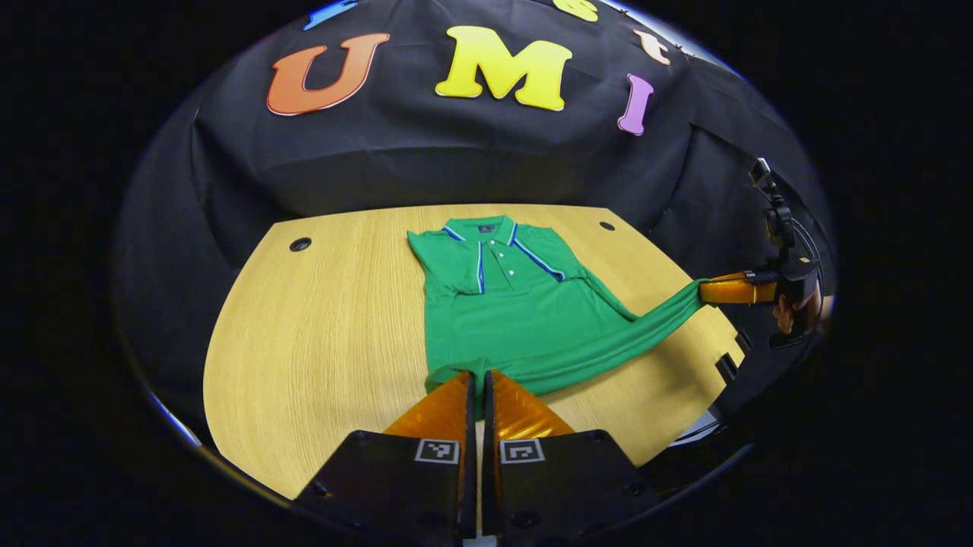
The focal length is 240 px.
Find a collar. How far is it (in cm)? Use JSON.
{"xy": [464, 229], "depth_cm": 50.3}
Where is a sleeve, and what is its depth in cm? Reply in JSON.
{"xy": [447, 257], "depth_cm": 42.2}
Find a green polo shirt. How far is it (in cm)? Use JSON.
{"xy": [528, 320], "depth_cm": 33.5}
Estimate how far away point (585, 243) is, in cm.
55.1
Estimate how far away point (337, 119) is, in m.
0.347
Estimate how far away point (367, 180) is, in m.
0.495
